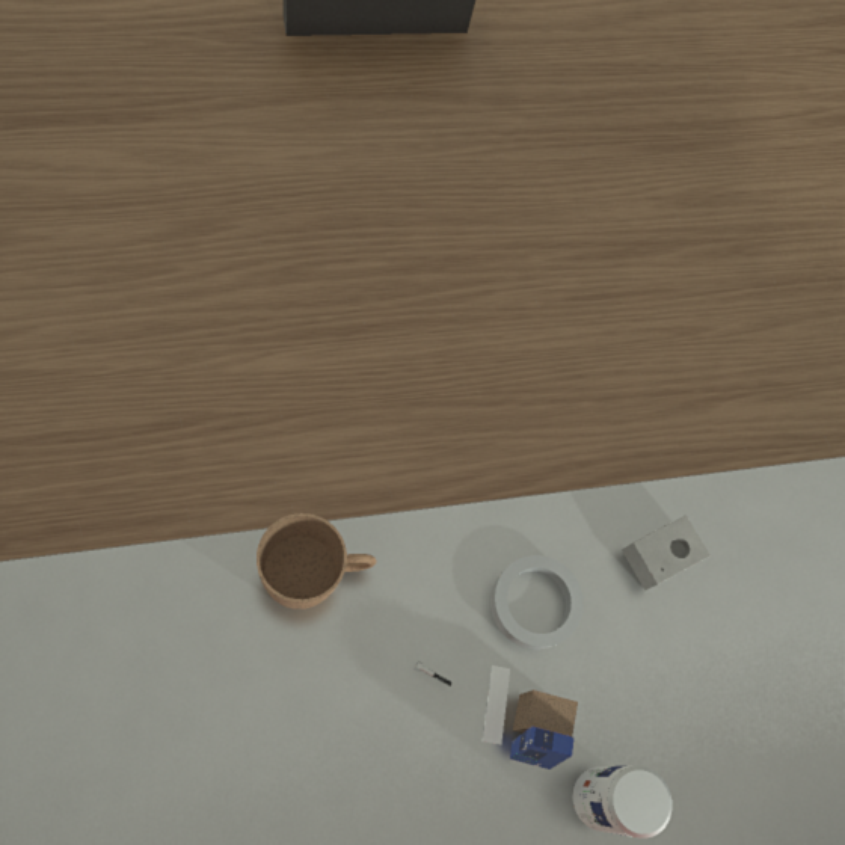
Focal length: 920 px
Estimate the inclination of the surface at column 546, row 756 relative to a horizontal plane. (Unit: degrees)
78 deg.
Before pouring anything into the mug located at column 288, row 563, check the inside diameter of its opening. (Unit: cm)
9 cm.
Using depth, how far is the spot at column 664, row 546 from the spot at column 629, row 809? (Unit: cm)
31 cm.
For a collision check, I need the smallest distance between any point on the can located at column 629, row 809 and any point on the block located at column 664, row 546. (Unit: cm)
21 cm.
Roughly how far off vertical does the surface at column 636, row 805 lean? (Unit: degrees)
90 deg.
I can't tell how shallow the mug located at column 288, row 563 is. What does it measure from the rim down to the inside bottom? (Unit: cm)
7 cm.
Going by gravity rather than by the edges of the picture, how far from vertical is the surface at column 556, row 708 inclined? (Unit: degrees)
90 deg.
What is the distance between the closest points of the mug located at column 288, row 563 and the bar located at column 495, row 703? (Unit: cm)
18 cm.
